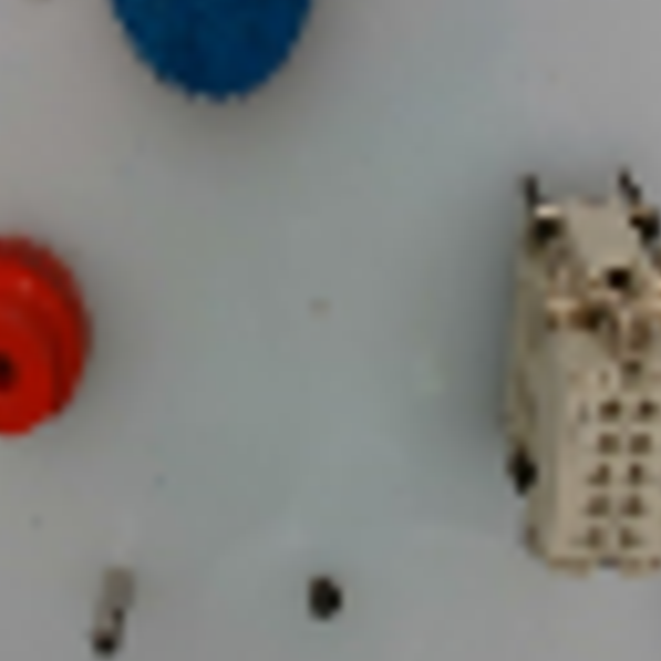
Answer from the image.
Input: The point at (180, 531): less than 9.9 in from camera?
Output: no
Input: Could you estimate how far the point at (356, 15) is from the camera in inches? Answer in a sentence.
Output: The camera sees the point at (356, 15) at a depth of 10.6 in.
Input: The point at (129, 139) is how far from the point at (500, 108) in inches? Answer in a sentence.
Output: The 3D distance between the point at (500, 108) and the point at (129, 139) comes to 5.6 in.
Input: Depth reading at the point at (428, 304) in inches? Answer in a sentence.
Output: From the lens, the point at (428, 304) is about 12.4 in away.
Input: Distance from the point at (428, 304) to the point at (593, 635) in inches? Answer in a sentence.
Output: Between the point at (593, 635) and the point at (428, 304), the distance is 7.5 in.
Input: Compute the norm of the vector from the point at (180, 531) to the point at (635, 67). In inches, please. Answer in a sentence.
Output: The vector from the point at (180, 531) to the point at (635, 67) has a length of 11.1 in.
